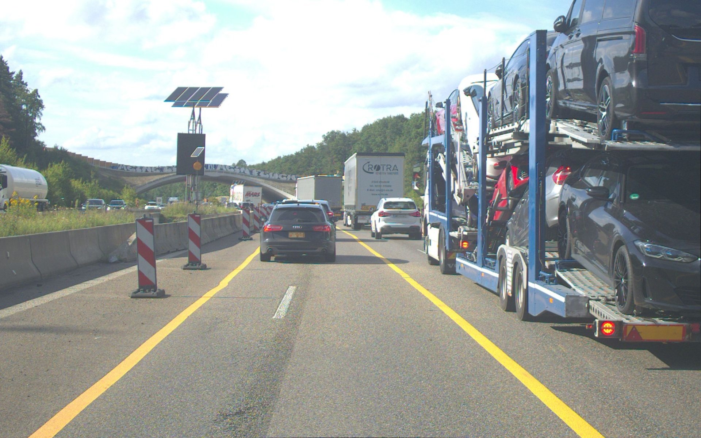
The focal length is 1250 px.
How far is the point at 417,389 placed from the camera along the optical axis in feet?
33.6

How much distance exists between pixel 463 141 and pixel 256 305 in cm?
783

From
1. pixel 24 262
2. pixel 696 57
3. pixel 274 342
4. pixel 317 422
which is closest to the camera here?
pixel 317 422

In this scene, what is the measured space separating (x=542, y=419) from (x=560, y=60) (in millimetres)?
6239

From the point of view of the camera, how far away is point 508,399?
9656 millimetres

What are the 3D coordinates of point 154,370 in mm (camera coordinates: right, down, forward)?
(-1710, 1370, 11068)

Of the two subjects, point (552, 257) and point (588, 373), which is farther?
point (552, 257)

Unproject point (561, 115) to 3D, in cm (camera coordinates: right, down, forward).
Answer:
(241, -111, 1414)

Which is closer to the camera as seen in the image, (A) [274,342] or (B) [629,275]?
(B) [629,275]

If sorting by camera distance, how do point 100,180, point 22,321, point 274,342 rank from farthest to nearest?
point 100,180 → point 22,321 → point 274,342

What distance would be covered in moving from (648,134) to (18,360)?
6281mm

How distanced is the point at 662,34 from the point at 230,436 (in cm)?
564

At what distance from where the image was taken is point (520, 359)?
12.0 meters

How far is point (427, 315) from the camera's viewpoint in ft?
54.5

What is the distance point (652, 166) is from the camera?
41.3 feet

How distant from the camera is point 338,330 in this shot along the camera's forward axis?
14.7 meters

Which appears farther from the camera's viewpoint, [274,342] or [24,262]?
[24,262]

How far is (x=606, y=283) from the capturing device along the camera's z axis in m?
13.6

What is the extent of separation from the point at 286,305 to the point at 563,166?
4.46 m

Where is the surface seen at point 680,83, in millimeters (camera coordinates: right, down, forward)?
(2990, -1174, 11259)

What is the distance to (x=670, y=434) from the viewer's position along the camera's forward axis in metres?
8.34

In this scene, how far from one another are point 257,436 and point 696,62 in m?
5.59

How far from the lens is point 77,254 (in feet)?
86.4
